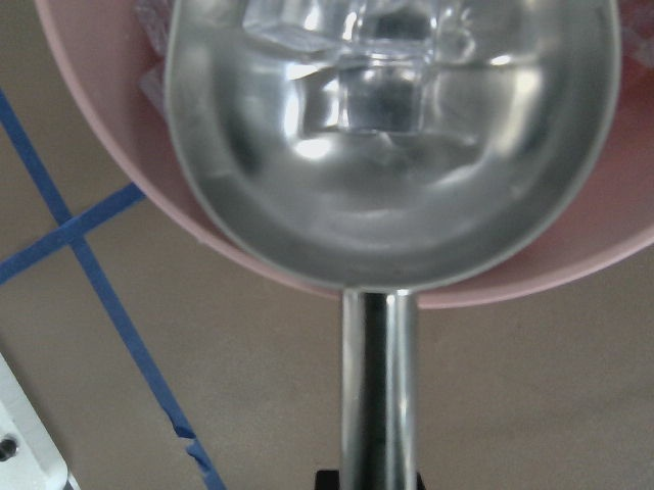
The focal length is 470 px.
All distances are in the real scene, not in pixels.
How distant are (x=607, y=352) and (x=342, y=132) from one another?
0.165 metres

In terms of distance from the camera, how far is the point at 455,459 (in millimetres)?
228

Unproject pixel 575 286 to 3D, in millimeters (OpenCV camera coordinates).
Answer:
(107, 19, 204)

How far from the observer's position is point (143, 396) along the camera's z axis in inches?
9.97

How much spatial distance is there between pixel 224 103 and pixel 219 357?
0.154 metres

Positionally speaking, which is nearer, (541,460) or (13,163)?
(541,460)

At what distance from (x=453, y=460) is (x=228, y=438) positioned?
11.5 centimetres

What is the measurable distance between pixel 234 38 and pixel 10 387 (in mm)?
247

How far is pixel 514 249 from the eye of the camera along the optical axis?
0.337 feet

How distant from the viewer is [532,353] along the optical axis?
0.212 meters

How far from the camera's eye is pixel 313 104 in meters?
0.123

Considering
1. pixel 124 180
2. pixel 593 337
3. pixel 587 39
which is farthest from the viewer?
pixel 124 180

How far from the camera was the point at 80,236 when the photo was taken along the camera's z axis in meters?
0.244

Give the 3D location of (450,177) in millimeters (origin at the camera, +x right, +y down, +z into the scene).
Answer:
(29, -16, 113)

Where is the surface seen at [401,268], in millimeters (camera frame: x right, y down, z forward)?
(16, 6, 107)

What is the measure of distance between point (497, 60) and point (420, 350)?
143 mm

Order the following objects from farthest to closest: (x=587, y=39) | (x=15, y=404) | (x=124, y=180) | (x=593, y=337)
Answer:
(x=15, y=404), (x=124, y=180), (x=593, y=337), (x=587, y=39)

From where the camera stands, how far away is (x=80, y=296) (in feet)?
0.820

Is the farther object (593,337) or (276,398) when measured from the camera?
(276,398)

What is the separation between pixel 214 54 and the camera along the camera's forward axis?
0.120m

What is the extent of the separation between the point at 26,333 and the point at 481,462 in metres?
0.249

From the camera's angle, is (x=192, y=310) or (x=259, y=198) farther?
(x=192, y=310)

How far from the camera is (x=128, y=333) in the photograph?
24.9 cm
